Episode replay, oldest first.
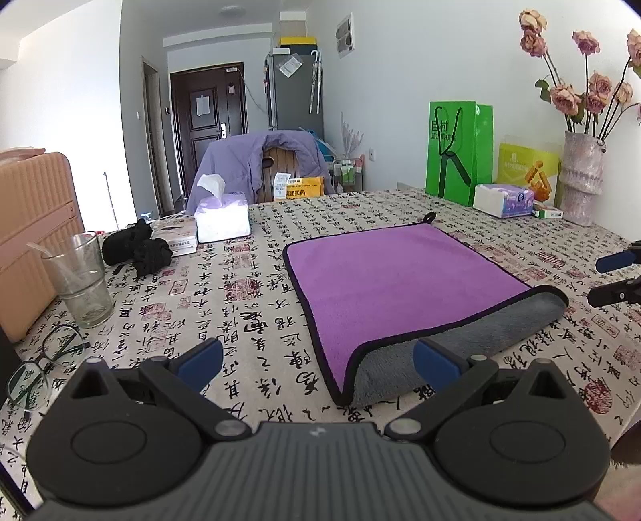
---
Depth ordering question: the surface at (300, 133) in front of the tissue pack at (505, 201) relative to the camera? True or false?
False
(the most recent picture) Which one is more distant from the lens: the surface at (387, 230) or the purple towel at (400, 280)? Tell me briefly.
The surface at (387, 230) is further away.
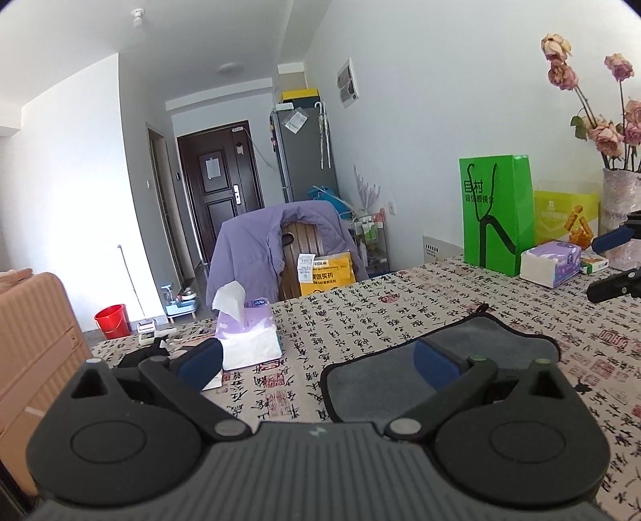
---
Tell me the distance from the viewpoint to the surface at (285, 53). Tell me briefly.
115in, roughly.
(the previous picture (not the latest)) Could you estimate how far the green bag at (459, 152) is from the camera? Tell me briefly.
It's about 27in away.
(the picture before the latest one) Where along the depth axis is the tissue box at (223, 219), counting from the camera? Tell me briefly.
Approximately 21in.
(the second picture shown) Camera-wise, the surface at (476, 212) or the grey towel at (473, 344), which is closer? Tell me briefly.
The grey towel at (473, 344) is in front.
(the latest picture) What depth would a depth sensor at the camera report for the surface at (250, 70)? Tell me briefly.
Its depth is about 137in.
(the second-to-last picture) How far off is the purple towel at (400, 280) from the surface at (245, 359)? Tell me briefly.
Close to 8in.
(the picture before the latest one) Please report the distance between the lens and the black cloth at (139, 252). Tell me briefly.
17in.
